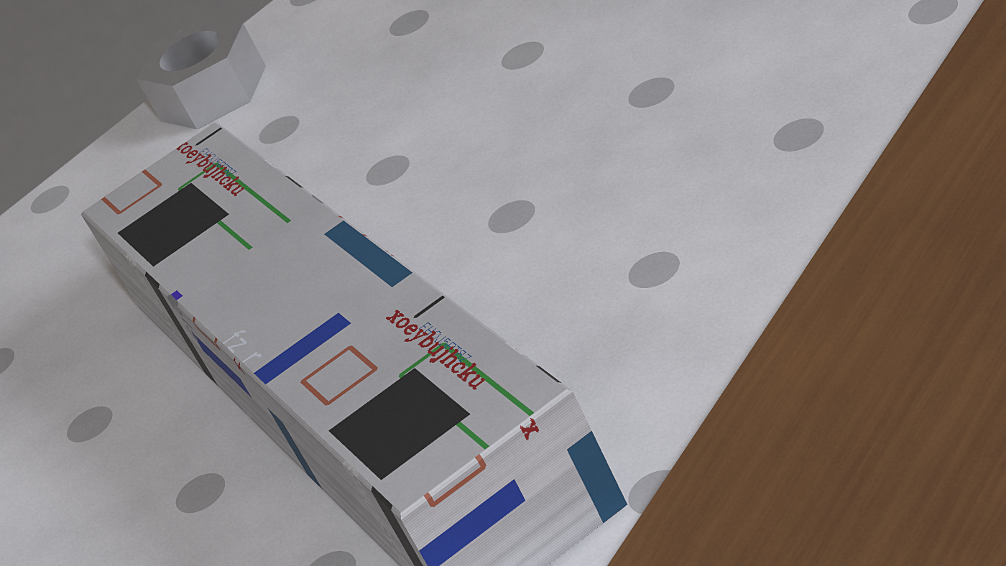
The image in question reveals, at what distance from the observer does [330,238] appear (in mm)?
534

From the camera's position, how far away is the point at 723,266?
0.528 meters

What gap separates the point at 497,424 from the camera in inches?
17.96

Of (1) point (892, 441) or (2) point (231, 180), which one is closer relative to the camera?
(1) point (892, 441)

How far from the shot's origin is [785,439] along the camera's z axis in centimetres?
47.2

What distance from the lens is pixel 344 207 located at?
612 millimetres

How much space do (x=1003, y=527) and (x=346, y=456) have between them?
136 mm

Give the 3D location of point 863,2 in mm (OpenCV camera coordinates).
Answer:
(96, -75, 593)

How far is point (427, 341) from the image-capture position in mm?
487

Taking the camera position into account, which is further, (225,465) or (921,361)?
(225,465)

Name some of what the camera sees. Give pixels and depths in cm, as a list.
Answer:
- box (356, 363): 49.1 cm

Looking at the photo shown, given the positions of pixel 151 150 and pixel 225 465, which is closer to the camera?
pixel 225 465

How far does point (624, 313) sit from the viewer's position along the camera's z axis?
20.82 inches

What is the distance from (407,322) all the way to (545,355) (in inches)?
1.81

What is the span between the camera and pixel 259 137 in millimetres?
659

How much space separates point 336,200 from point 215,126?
41 mm

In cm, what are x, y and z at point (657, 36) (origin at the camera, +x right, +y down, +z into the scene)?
(4.3, -6.9, 61.9)

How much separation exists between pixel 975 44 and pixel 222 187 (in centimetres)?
19.5
